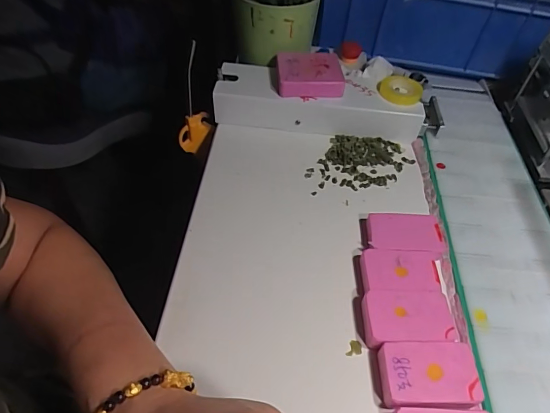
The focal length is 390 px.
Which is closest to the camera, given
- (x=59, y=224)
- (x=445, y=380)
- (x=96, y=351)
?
(x=96, y=351)

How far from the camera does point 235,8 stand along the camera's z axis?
20.05 inches

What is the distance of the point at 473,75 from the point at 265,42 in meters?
0.339

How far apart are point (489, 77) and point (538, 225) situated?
305 mm

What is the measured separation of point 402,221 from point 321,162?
124 millimetres

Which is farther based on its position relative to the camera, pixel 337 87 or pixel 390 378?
pixel 337 87

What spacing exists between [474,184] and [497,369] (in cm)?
21.7

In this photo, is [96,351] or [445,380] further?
[445,380]

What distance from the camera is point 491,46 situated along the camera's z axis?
0.579 metres

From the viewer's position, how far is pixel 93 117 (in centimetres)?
94.3

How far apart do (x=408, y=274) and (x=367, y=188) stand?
12.8 cm

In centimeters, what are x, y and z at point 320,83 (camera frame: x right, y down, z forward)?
(5.4, -14.4, 46.4)

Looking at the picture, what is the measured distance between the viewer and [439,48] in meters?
0.592

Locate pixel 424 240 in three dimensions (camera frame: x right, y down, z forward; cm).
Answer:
(14.5, 3.3, 37.4)

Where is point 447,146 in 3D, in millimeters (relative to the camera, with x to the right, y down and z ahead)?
(220, -76, 492)

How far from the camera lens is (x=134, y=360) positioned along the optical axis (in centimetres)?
22.9

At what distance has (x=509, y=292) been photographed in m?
0.350

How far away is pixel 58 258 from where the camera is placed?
0.999ft

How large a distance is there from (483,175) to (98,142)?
0.777 m

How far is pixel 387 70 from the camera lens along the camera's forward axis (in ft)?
1.657

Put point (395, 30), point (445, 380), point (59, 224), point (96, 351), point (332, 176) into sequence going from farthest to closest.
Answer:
point (395, 30) → point (332, 176) → point (59, 224) → point (445, 380) → point (96, 351)

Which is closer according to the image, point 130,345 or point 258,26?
point 130,345

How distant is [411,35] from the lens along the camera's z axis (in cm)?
59.8
